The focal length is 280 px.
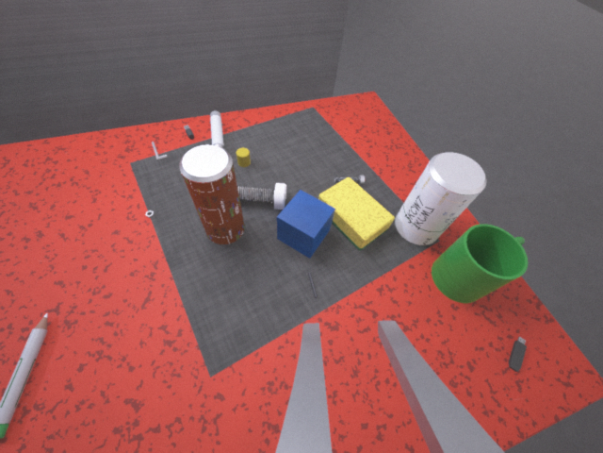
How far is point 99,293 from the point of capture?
340mm

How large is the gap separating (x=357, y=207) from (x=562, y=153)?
7.204 ft

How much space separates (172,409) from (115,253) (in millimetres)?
206

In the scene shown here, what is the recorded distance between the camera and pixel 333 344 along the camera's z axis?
0.33 meters

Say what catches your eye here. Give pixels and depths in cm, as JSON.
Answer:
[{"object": "sponge", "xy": [356, 213], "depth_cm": 38.9}, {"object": "plug", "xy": [517, 354], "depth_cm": 33.0}, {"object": "bolt", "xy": [265, 194], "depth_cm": 40.8}, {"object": "can", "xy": [214, 192], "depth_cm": 29.1}, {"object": "mug", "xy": [488, 253], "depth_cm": 36.3}, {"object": "marker", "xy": [21, 375], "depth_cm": 28.0}]

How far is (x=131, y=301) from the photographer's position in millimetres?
337

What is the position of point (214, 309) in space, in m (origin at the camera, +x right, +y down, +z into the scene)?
(-0.105, 0.099, 0.339)

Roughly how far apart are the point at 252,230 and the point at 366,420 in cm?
26.3

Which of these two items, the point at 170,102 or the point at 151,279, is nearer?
the point at 151,279

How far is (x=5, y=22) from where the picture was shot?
49.2 cm

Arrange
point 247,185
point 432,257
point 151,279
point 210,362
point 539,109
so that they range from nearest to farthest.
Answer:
point 210,362
point 151,279
point 432,257
point 247,185
point 539,109

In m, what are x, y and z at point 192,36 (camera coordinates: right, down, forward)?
(-0.232, -0.405, 0.600)

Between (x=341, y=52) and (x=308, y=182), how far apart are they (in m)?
2.34

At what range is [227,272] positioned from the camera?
1.198 ft

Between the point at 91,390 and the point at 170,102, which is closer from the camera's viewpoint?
the point at 91,390

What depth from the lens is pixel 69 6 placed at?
1.646 feet

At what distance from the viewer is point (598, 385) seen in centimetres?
32.2

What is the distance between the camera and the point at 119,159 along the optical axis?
458 mm
